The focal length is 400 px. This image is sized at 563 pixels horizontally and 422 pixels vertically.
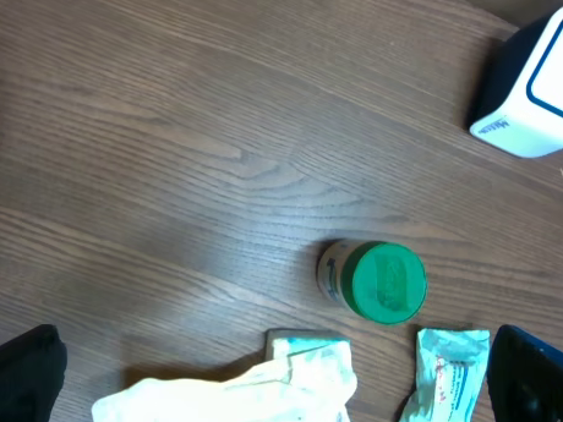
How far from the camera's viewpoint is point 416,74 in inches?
16.93

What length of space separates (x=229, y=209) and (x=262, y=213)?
3.2 centimetres

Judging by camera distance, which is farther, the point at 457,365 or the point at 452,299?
the point at 452,299

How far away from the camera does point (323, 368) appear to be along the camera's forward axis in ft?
1.160

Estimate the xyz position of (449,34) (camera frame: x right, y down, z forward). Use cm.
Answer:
(18.3, -19.3, 44.2)

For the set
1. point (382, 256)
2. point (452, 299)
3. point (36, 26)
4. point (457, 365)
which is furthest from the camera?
point (452, 299)

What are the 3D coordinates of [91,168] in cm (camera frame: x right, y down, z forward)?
(-17.1, -3.8, 34.6)

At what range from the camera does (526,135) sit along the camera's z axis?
40.7 cm

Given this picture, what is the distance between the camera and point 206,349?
0.364m

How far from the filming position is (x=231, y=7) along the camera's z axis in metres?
0.384

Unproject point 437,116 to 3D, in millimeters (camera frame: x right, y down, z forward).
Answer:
(166, -101, 434)

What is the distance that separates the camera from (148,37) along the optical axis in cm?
36.4

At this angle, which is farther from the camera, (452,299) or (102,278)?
(452,299)

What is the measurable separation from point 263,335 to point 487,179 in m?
0.294

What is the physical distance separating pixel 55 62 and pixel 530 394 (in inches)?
15.80

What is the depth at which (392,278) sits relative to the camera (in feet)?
1.046

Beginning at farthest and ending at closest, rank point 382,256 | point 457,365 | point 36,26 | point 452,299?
point 452,299 > point 457,365 > point 36,26 > point 382,256

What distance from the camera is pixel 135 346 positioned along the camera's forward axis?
13.74 inches

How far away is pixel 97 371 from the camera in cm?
34.0

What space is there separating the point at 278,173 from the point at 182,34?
0.525 feet

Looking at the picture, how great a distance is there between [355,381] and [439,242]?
0.168 meters

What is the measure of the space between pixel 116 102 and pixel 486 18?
410mm

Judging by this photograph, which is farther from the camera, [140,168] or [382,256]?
[140,168]
